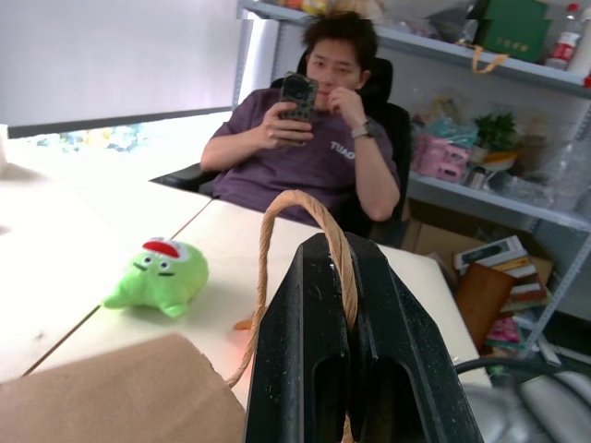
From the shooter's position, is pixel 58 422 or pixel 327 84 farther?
pixel 327 84

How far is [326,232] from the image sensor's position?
0.259 feet

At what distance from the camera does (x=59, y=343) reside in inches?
11.92

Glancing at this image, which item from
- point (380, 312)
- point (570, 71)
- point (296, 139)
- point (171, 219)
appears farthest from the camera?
point (570, 71)

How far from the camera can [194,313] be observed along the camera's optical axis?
0.369 m

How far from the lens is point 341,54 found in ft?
3.146

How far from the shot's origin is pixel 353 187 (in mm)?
1036

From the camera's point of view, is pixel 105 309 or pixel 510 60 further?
pixel 510 60

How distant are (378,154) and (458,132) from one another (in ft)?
2.096

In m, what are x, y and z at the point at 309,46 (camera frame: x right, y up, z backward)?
(0.038, 0.482, -0.992)

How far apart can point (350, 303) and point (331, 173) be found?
3.092ft

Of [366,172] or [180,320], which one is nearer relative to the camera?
[180,320]

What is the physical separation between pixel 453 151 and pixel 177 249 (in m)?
1.311

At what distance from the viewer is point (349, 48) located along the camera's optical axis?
95.6 cm

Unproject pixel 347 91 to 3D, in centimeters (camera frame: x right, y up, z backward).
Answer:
(13.5, 34.1, -94.7)

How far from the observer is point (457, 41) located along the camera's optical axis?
4.194 ft

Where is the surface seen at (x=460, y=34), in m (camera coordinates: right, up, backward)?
(0.580, 0.663, -1.271)

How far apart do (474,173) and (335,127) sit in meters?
0.770

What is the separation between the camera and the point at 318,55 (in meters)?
0.979

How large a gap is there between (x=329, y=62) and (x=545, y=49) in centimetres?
82.2

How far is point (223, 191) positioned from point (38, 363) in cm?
75.0

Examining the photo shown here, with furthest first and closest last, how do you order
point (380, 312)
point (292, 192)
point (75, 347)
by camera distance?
point (75, 347), point (292, 192), point (380, 312)

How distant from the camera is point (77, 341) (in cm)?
30.7
